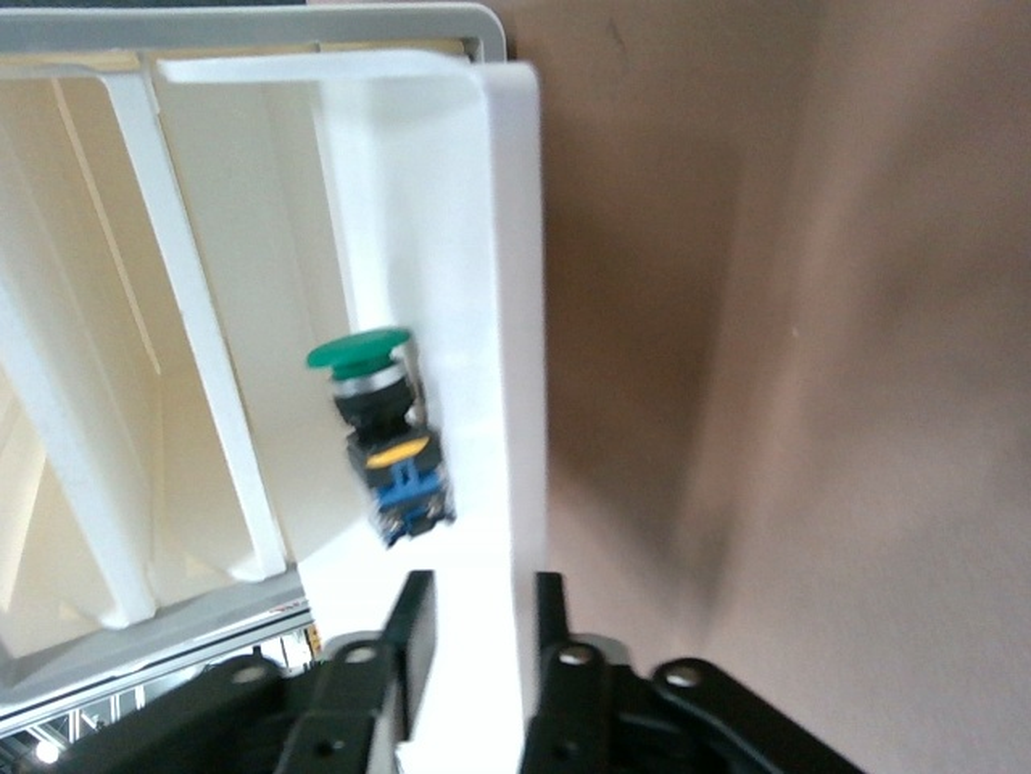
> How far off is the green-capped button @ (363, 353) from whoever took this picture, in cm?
about 23.6 cm
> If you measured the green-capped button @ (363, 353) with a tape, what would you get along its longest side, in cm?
about 3.5 cm
